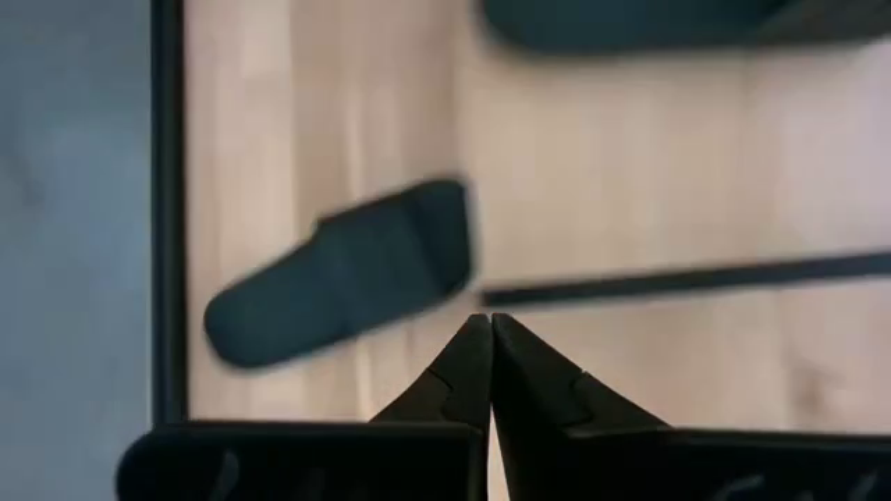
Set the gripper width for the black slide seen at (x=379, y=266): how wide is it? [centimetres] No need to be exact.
Around 9 centimetres, I'd say.
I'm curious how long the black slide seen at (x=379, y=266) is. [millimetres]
I make the black slide seen at (x=379, y=266) about 220 millimetres.
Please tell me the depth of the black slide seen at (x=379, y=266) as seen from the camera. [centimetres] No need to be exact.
Depth: 32 centimetres.
